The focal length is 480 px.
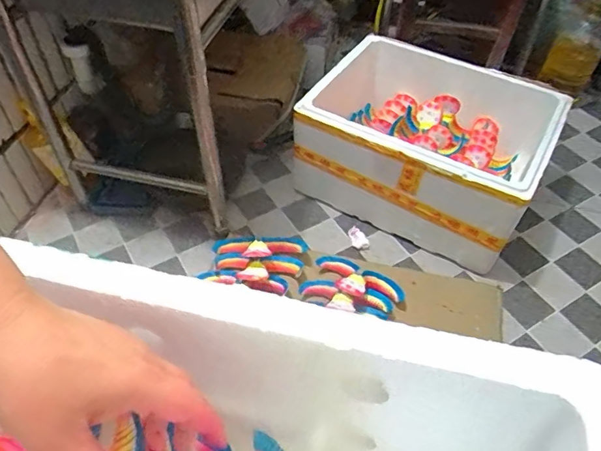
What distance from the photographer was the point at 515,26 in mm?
1922

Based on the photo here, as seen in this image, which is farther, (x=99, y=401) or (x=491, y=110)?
(x=491, y=110)

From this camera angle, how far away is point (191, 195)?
1302mm

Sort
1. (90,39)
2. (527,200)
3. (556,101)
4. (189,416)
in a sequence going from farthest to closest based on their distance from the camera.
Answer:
1. (90,39)
2. (556,101)
3. (527,200)
4. (189,416)

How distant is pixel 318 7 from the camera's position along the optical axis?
68.41 inches

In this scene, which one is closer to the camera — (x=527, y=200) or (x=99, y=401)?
(x=99, y=401)

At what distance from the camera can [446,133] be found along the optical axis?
1.35 meters

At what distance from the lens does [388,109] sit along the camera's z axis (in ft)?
4.89

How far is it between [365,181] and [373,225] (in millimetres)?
157

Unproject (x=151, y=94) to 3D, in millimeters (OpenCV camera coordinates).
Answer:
(-475, -417, 1527)

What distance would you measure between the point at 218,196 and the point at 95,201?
37.1 cm

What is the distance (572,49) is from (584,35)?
69 millimetres

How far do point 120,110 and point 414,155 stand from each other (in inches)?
35.67

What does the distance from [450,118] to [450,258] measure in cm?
42.0

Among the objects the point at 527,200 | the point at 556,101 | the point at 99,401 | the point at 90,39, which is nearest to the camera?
the point at 99,401

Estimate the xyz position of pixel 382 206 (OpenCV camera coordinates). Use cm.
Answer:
(22.3, -5.2, 129.3)

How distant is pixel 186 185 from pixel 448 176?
671 mm

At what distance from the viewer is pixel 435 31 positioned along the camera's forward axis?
1.76m

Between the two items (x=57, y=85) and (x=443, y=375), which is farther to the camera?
(x=57, y=85)

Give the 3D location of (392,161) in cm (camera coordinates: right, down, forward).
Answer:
(22.3, -15.5, 116.4)

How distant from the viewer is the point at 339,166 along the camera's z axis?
1.28 meters

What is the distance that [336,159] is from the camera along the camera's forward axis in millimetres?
1276

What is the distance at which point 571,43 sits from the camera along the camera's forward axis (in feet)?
5.19
